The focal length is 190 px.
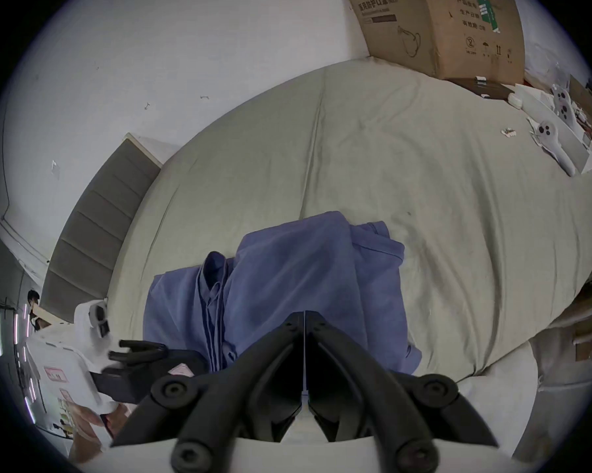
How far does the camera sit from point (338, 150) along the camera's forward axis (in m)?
0.284

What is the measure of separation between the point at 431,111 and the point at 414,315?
37.2 cm

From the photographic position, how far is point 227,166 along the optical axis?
1.415ft

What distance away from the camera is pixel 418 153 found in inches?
8.44

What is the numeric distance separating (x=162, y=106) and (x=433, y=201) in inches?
53.02

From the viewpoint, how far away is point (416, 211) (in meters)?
0.180

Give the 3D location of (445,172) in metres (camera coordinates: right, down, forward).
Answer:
(0.194, -0.084, 0.183)

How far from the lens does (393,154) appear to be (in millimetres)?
233

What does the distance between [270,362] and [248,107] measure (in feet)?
3.044

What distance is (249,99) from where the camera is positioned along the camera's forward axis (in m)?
0.843

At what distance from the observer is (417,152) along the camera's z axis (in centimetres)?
21.6

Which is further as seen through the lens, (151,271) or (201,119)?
(201,119)

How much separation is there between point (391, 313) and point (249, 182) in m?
0.316

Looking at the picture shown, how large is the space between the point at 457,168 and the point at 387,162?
10.2 centimetres

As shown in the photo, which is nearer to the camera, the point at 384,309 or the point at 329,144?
the point at 384,309

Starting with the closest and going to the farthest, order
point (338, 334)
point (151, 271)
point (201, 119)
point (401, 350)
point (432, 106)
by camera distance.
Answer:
point (338, 334) → point (401, 350) → point (432, 106) → point (151, 271) → point (201, 119)

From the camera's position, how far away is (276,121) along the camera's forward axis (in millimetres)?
454

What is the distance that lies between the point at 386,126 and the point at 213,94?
3.304 feet

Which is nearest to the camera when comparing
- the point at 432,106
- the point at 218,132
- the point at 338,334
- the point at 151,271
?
the point at 338,334

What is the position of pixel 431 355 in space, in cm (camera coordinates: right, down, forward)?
(11.7, 10.4, 11.1)

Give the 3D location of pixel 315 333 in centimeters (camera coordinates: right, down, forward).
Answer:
(0.9, 4.6, 8.0)

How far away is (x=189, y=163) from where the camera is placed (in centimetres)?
63.7

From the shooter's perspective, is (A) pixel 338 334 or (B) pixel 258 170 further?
(B) pixel 258 170
